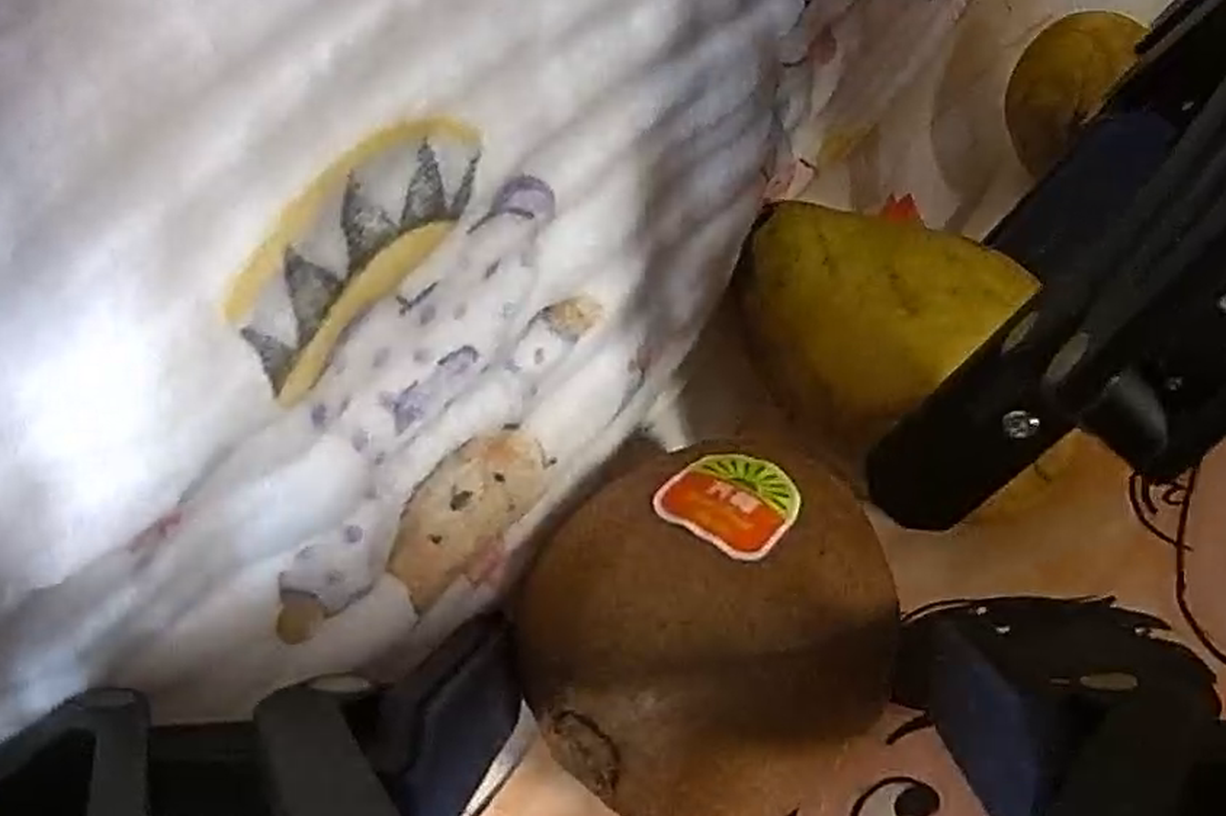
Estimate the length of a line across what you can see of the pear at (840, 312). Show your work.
True span ≈ 4.2 cm
Endpoints: (767, 385), (928, 228)
Span in pixels = sqrt((928 - 767)^2 + (385 - 228)^2) = 225 px
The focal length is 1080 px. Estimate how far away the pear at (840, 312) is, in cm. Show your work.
Depth = focal length * true span / span in pixels = 1080 * 4.2 / 225 = 20.2 cm
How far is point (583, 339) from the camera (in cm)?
13.3
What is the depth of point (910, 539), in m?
0.20
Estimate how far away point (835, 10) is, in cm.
17.9
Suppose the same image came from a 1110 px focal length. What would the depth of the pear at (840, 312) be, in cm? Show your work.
Depth = focal length * true span / span in pixels = 1110 * 4.2 / 225 = 20.7 cm
